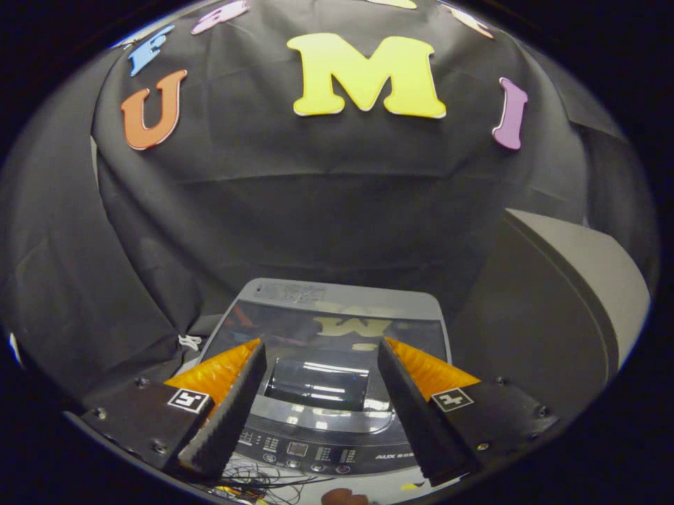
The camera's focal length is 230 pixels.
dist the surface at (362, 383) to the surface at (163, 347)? 110.4 centimeters
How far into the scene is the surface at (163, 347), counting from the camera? 77.4 centimeters
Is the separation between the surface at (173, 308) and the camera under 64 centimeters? No
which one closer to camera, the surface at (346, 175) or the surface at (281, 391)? The surface at (281, 391)
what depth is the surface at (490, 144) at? 41.9 centimeters
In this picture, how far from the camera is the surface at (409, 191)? 54.0 centimeters
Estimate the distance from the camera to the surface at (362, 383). 24.2 centimeters
